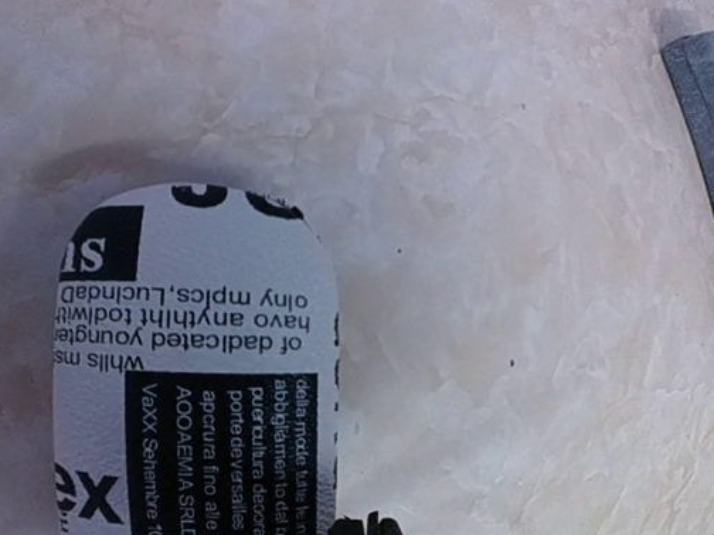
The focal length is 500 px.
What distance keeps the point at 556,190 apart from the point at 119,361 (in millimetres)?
158

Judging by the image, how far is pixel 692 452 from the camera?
21.1 centimetres

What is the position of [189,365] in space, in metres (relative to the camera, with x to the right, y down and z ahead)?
(-0.031, 0.018, 0.086)

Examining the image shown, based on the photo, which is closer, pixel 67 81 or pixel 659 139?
pixel 67 81

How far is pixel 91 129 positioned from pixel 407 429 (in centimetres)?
12.2

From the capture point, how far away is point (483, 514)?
15.3cm

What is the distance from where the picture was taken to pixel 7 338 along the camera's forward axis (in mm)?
102

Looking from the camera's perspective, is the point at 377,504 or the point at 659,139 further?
the point at 659,139

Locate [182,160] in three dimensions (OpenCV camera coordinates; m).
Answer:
(-0.045, -0.028, 0.123)

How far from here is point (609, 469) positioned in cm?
18.1

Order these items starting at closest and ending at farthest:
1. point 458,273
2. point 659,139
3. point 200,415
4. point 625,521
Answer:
point 200,415, point 458,273, point 625,521, point 659,139

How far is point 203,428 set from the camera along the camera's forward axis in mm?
85

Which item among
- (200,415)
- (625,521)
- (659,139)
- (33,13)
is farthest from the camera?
(659,139)

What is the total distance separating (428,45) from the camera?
0.158m

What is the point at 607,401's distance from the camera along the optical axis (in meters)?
0.181

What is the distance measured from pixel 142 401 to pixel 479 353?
10.7 cm

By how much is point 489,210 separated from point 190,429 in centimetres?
11.8

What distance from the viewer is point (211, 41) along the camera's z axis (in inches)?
5.06

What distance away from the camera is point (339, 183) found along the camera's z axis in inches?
5.55

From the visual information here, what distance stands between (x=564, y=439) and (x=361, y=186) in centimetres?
12.0

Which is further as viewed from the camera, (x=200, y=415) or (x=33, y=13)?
(x=33, y=13)

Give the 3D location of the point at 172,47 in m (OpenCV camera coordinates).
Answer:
(-0.051, -0.062, 0.124)

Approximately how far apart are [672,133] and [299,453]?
0.798ft
